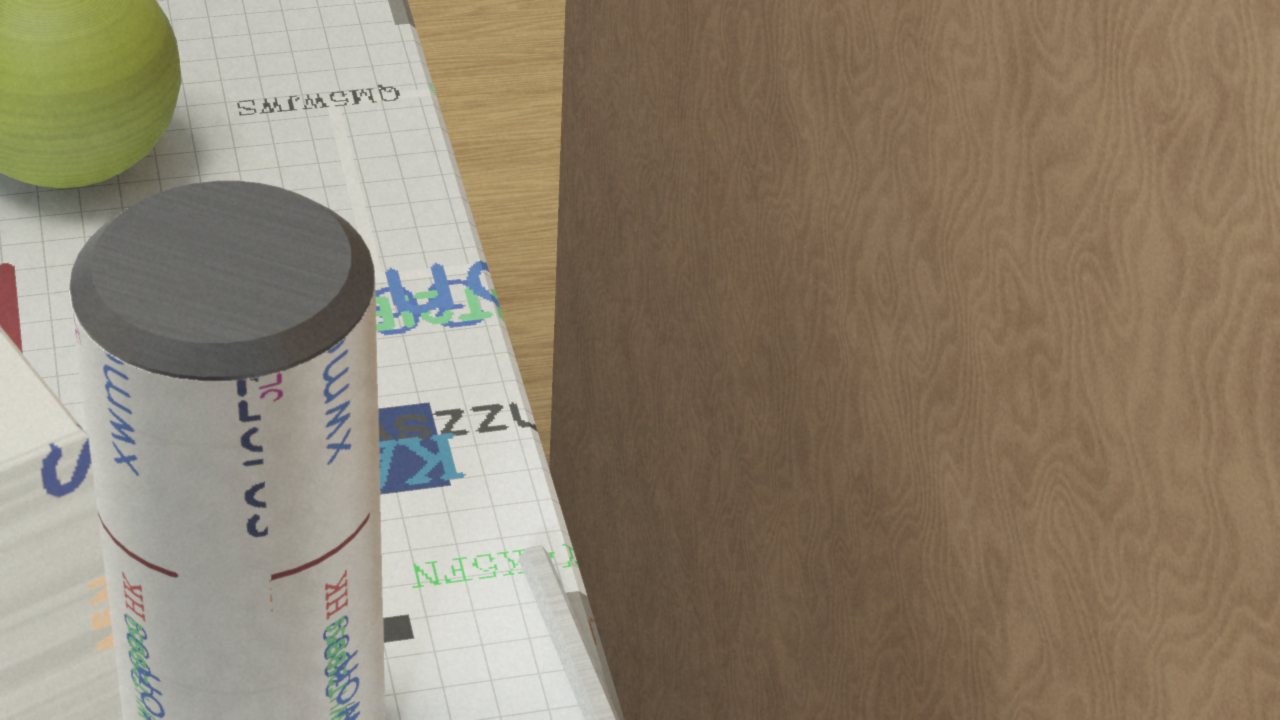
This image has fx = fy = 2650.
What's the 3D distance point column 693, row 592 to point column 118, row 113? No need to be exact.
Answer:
Looks like 57 centimetres.
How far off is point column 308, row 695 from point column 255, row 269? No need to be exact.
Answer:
Around 9 centimetres, point to point.
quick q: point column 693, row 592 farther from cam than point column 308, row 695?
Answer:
yes
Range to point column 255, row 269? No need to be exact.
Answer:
Roughly 46 centimetres.
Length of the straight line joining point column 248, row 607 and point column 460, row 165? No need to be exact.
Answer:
Just about 129 centimetres.
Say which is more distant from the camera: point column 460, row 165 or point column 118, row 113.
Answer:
It would be point column 460, row 165.
